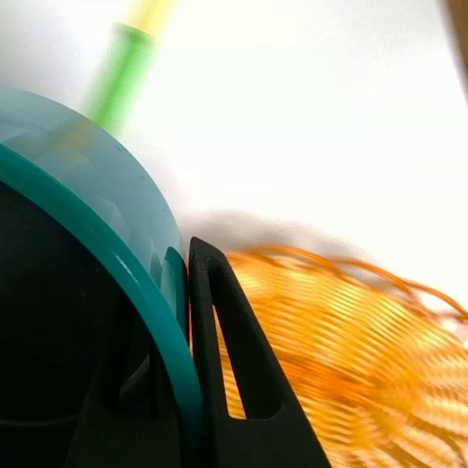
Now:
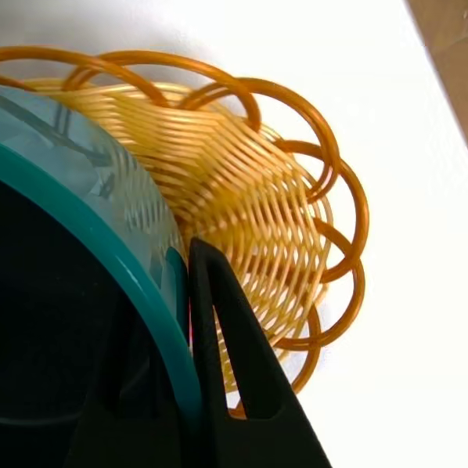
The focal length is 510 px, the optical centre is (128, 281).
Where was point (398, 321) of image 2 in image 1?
out of view
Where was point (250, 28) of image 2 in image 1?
[416, 275]
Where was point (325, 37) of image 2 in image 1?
[460, 292]
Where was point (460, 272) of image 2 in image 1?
out of view
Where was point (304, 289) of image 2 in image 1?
[441, 445]
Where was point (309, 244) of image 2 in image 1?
[450, 417]
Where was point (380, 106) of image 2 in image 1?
out of view
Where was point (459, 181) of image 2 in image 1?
out of view
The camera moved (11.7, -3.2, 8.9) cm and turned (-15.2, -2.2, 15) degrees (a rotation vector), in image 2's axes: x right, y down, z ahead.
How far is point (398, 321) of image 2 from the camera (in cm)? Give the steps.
In image 1: out of view, so can't triangulate
Estimated depth ≈ 21.0 cm
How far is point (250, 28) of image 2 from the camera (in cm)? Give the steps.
In image 1: (416, 275)
Lens distortion: small
With the camera's turn undone = (416, 275) rotated by (15.2, 2.2, -15) degrees = (430, 50)
Shift in x = 430 - 250 = 180 px
Pixels from centre = 430 - 128 = 302 px
Depth = (focal length × move right - pixels from centre × move ahead) / shift = (510 × 11.7 - 302 × 8.9) / 180 = (5967 - 2687.8) / 180 = 3279.2 / 180 = 18.2 cm
